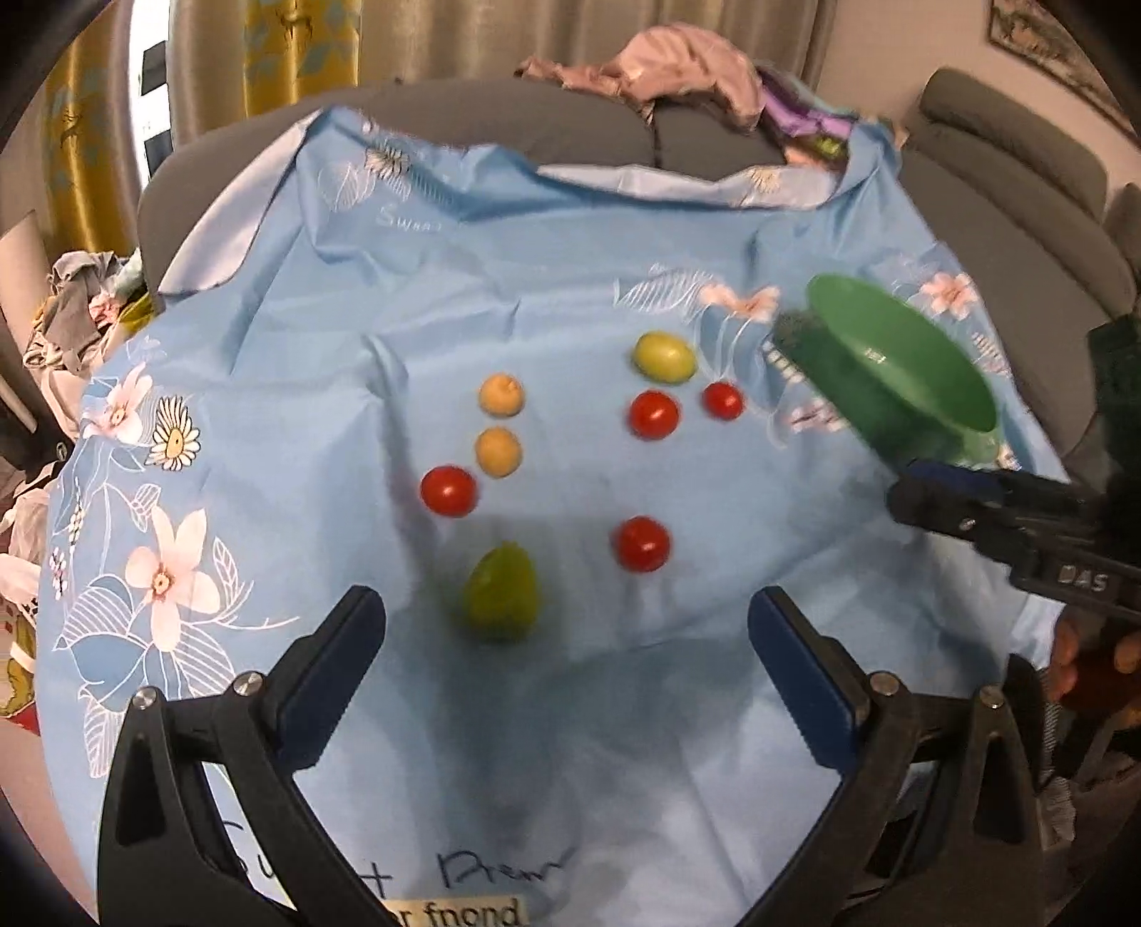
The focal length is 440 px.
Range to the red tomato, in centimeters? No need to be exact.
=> About 20 centimeters
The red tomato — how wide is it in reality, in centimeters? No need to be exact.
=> About 3 centimeters
